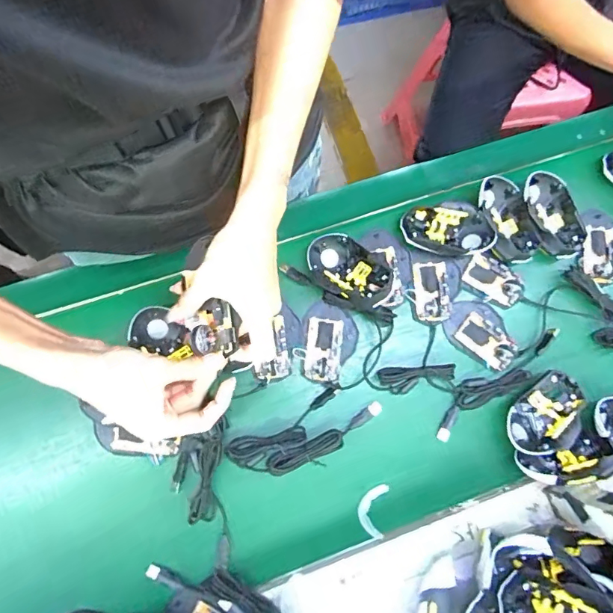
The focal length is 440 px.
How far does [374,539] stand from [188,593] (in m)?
0.226

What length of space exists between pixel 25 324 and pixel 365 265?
0.390 meters

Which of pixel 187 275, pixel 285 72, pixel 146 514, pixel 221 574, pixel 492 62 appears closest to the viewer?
pixel 285 72

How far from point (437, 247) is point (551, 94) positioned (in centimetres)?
71.0

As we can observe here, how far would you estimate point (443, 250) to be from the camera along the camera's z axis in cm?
58.9

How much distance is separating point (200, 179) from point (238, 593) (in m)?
0.458

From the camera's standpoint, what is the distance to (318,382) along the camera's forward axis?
578mm

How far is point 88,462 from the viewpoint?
1.769 ft

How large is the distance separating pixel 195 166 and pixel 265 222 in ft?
0.279

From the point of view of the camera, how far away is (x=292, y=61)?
0.351 metres

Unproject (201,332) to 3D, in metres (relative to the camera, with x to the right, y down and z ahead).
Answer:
(-0.091, 0.022, 0.381)

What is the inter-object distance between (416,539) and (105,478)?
396 mm

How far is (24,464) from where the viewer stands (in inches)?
21.23

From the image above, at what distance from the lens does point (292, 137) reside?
1.207ft

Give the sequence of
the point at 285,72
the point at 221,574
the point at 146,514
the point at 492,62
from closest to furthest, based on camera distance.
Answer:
the point at 285,72
the point at 221,574
the point at 146,514
the point at 492,62

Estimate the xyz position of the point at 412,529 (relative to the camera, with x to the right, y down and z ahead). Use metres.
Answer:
(0.134, 0.283, 0.558)

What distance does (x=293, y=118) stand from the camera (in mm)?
364

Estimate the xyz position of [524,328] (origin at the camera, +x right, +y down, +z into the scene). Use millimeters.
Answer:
(300, 30, 607)

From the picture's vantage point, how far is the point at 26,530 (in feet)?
1.685

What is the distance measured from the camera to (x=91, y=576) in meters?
0.526

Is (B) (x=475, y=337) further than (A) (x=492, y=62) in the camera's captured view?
No

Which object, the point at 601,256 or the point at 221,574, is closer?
the point at 221,574

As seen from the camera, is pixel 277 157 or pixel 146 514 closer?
pixel 277 157
